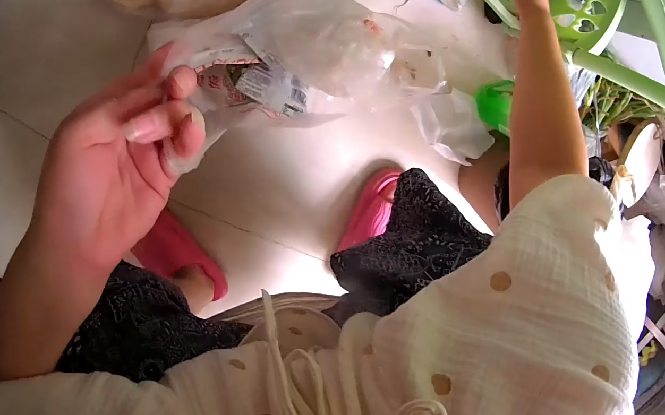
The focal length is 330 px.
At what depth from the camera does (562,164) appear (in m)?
0.26

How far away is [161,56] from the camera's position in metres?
0.16

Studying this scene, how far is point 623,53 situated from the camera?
349 mm

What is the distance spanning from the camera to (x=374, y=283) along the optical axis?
0.902 feet

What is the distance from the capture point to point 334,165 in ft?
1.82

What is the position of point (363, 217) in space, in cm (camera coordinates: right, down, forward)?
(5.8, 1.9, 61.9)

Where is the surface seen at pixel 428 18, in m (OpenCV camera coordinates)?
(0.147, -0.302, 0.439)

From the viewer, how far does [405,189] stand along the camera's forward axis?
35.1 centimetres

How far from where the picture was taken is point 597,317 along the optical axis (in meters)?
0.14

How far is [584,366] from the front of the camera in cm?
12.3

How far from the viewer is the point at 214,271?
58.8 centimetres

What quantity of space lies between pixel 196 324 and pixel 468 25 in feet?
1.92

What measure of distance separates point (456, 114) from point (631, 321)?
1.561 ft

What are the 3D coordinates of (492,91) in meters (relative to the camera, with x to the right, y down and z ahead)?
(0.277, -0.203, 0.495)
